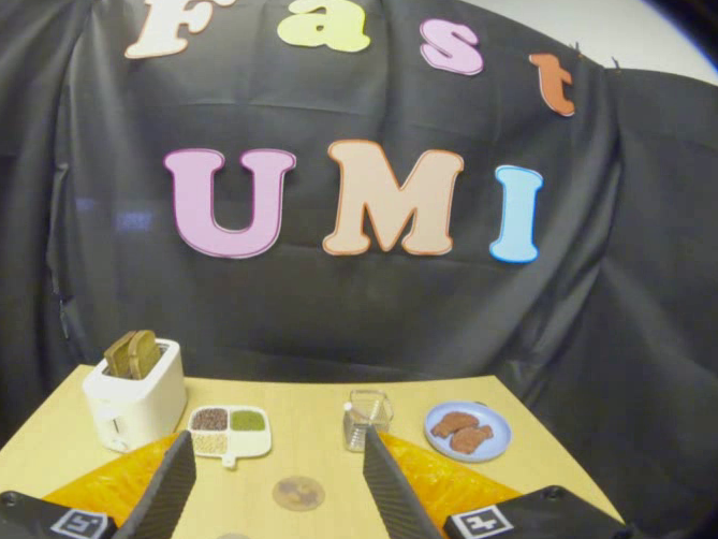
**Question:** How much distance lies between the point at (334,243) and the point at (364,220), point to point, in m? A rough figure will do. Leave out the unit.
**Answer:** 0.10

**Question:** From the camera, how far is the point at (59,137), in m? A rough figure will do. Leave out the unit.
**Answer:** 0.61

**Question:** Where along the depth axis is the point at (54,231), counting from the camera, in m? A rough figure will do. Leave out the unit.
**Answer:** 0.65

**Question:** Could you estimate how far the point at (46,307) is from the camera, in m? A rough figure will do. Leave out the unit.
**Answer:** 0.66

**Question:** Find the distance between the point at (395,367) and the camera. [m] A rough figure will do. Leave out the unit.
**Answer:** 0.94

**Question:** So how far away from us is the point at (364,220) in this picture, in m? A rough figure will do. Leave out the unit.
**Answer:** 0.84

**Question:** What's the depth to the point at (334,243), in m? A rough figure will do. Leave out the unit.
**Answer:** 0.84

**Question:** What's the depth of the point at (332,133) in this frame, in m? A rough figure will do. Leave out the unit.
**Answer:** 0.78

